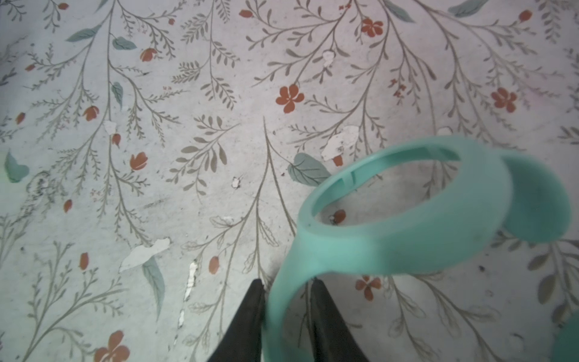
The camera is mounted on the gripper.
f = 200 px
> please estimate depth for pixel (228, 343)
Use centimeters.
6 centimeters
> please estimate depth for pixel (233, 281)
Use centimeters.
11 centimeters
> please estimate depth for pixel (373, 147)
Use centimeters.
12 centimeters
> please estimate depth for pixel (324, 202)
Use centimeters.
11 centimeters
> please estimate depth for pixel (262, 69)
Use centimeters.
14 centimeters
